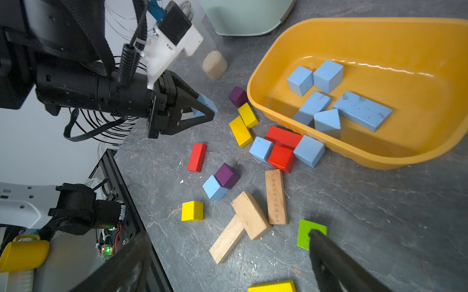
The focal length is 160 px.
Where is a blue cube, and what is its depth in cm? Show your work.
Location: (329, 73)
Edge pixels: (320, 66), (338, 85)
Apparent span = sqrt((338 - 320)^2 + (85 - 66)^2) = 26 px
True span: about 3.9 cm
Depth = focal length * true span / apparent span = 160 * 3.9 / 26 = 24.0 cm
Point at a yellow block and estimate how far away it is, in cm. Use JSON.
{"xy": [241, 132], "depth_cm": 32.3}
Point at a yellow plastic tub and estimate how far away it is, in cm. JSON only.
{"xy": [403, 59], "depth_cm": 21.8}
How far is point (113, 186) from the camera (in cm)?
52.7
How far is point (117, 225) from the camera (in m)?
0.416
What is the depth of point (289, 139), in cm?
26.5
